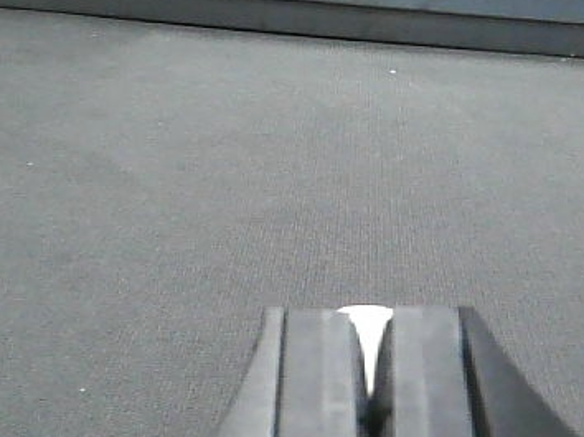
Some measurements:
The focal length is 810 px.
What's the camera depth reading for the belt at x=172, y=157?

About 577 mm

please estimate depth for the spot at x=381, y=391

About 96 mm

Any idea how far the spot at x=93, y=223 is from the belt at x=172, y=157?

About 106 mm

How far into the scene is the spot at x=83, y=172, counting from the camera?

About 551 mm

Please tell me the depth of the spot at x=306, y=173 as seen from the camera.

About 564 mm

